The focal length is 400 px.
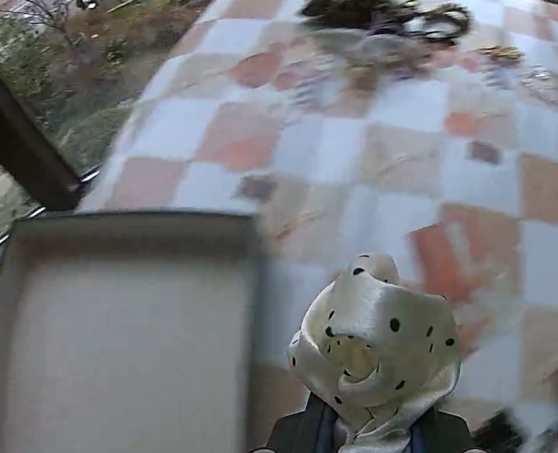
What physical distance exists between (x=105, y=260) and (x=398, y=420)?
0.811 ft

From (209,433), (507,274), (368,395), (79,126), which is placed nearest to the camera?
(368,395)

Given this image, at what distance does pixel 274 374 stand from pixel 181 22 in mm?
2065

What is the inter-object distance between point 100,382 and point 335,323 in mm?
210

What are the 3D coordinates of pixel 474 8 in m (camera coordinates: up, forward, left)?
(0.277, 0.391, -0.216)

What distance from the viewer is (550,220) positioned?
0.245 m

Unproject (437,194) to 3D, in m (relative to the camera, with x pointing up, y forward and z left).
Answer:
(0.024, 0.268, -0.111)

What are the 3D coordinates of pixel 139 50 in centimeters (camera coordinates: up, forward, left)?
(88.4, 178.7, 73.5)

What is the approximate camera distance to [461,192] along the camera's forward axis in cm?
26.6

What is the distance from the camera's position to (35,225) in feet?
0.885

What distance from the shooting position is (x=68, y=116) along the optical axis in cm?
163.3

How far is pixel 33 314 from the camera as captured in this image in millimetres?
266

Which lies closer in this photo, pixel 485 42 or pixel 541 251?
pixel 541 251

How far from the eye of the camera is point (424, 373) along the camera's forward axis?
8.8cm

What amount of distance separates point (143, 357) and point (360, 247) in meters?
0.158

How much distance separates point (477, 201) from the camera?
0.261 meters

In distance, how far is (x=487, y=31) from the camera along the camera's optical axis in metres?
0.363

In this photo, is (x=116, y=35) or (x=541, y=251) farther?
(x=116, y=35)

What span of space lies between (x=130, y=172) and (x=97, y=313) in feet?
0.388

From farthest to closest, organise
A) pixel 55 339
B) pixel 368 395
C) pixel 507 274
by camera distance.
pixel 55 339
pixel 507 274
pixel 368 395

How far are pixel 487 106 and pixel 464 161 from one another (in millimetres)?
74

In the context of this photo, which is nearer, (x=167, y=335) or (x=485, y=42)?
(x=167, y=335)

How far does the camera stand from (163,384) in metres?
0.227
